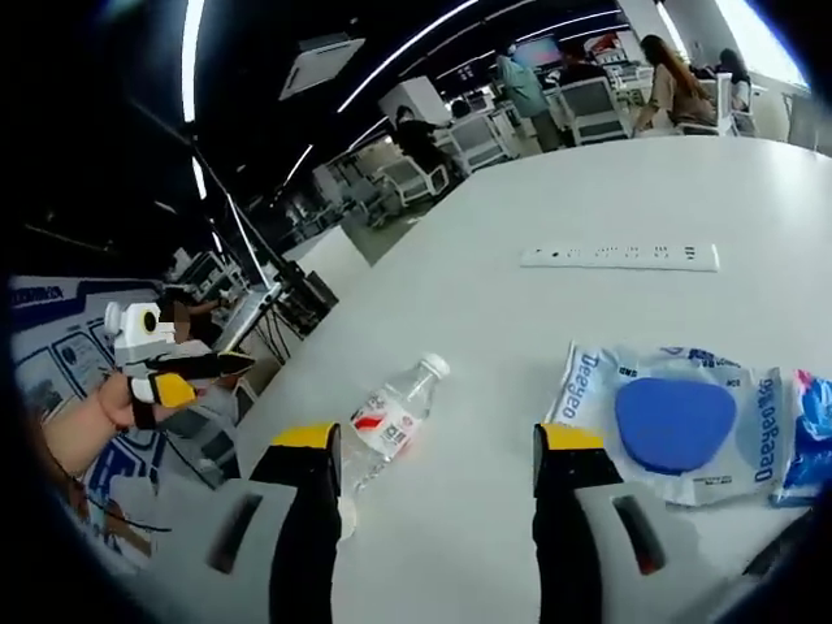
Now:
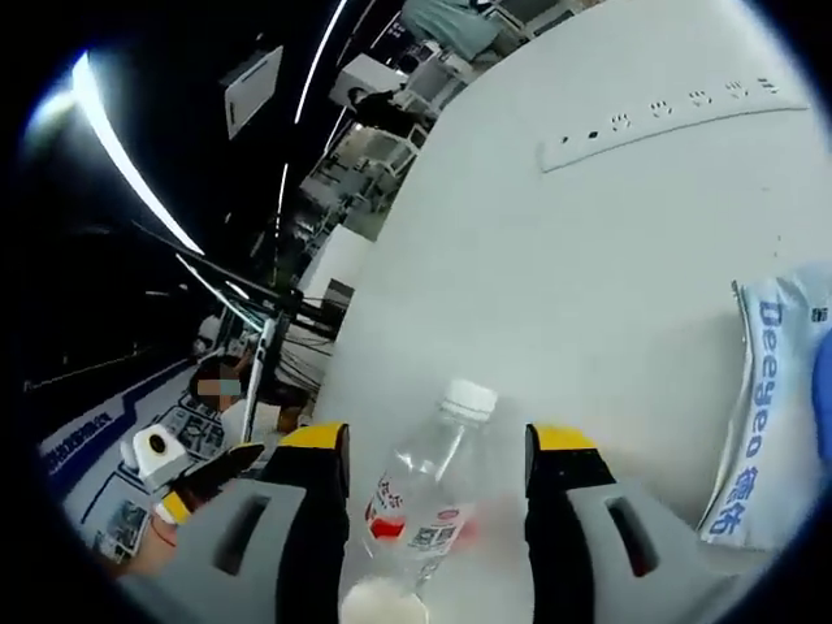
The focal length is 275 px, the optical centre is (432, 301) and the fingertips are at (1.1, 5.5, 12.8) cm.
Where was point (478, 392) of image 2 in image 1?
[440, 363]
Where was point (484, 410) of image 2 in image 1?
[441, 372]
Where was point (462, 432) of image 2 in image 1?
[427, 378]
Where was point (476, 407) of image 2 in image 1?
[438, 368]
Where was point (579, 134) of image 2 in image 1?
[547, 250]
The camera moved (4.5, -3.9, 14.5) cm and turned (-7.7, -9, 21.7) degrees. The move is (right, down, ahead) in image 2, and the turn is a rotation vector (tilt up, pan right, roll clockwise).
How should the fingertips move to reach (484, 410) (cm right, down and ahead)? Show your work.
Match in image 1: (441, 372)
Lens distortion: small
Corrected for the turn = (441, 372) rotated by (7.7, 9, -21.7) degrees = (502, 319)
Disparity in y = 319 − 410 = -91 px
Pixels from centre = 319 − 301 = 18 px
Depth = (focal length × move down − pixels from centre × move ahead) ÷ disparity = (275 × (-3.9) − 18 × 14.5) ÷ (-91) = (-1072.5 − 261) ÷ (-91) = -1333.5 ÷ (-91) = 14.7 cm
Right of the camera ≈ 3.0 cm
Down from the camera ≈ 6.2 cm
From the fingertips = (right, down, depth) − fingertips = (3.0, 6.2, 14.7) − (1.1, 5.5, 12.8) = (1.9, 0.7, 1.9) cm
Between the fingers? no
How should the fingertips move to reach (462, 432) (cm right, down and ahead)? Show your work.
Match in image 1: (427, 378)
Lens distortion: small
Corrected for the turn = (427, 378) rotated by (7.7, 9, -21.7) degrees = (491, 329)
Disparity in y = 329 − 432 = -103 px
Pixels from centre = 329 − 301 = 28 px
Depth = (focal length × move down − pixels from centre × move ahead) ÷ disparity = (275 × (-3.9) − 28 × 14.5) ÷ (-103) = (-1072.5 − 406) ÷ (-103) = -1478.5 ÷ (-103) = 14.4 cm
Right of the camera ≈ 1.7 cm
Down from the camera ≈ 7.5 cm
From the fingertips = (right, down, depth) − fingertips = (1.7, 7.5, 14.4) − (1.1, 5.5, 12.8) = (0.6, 2.0, 1.6) cm
Between the fingers? no
